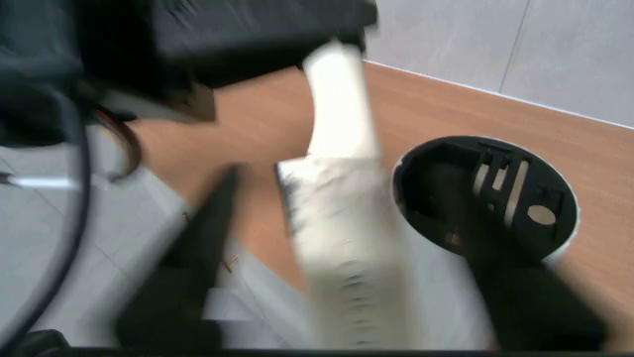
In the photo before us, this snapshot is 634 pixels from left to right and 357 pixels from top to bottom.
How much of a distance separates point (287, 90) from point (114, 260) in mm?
778

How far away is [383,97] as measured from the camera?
2.518 ft

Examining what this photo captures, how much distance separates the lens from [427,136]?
2.100 feet

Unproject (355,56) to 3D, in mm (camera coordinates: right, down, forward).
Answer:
(19, -56, 148)

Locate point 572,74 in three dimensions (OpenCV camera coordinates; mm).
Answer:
(479, -190, 591)

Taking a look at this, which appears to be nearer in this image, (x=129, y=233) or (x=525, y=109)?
(x=525, y=109)

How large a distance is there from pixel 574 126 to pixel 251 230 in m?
0.624

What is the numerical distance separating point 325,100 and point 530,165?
235mm

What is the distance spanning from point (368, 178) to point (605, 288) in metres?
0.429

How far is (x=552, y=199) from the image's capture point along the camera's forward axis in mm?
259

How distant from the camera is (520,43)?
0.616 meters

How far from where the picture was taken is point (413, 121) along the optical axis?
682mm

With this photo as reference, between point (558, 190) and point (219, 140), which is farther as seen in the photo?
point (219, 140)

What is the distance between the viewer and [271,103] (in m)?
0.826

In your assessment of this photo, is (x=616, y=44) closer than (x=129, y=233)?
Yes

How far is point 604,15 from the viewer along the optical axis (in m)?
0.515

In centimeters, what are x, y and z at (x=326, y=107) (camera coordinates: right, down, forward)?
(0.6, -3.2, 14.8)

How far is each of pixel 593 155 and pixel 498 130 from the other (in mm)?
152

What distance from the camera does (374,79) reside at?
2.685ft

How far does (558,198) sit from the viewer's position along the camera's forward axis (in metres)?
0.259

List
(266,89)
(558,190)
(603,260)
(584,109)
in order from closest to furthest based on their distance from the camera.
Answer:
(558,190) → (603,260) → (584,109) → (266,89)

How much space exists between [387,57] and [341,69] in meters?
0.760

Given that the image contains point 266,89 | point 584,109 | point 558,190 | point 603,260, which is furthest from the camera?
point 266,89
